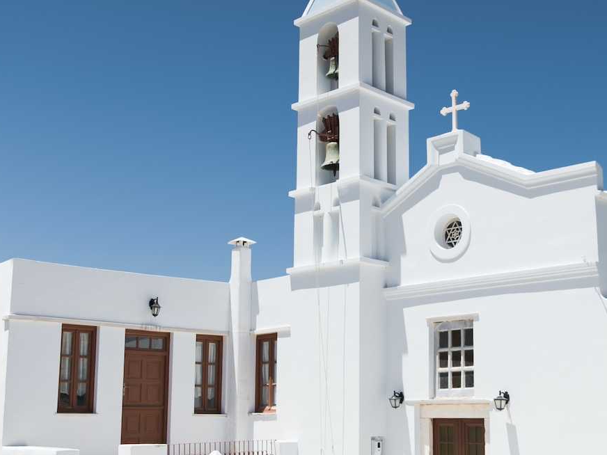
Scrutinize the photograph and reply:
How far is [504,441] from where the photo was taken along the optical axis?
13181 mm

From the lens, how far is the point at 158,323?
18508mm

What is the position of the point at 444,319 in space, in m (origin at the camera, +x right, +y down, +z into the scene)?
(2.46, 1.61, 14.50)

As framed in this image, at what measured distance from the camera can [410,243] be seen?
15403mm

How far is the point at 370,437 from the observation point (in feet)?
47.7

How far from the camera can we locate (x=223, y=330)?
19.5 meters

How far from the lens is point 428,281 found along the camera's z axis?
14871mm

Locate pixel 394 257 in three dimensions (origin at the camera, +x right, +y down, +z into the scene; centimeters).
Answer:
(170, 56, 1562)

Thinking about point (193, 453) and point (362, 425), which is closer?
point (362, 425)

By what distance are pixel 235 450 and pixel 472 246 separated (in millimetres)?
7393

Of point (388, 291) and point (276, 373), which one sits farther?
point (276, 373)

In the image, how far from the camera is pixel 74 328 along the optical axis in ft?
57.8

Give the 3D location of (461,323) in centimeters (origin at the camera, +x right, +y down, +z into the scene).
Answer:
(274, 166, 1438)

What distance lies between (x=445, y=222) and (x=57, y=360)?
8133mm

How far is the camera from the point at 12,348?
54.4 ft

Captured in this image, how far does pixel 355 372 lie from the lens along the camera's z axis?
14.7 meters

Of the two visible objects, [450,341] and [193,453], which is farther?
[193,453]

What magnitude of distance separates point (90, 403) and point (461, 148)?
908 centimetres

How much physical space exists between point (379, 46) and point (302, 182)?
10.2 feet

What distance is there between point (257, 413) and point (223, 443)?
96 centimetres

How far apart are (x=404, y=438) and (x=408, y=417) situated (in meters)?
0.38
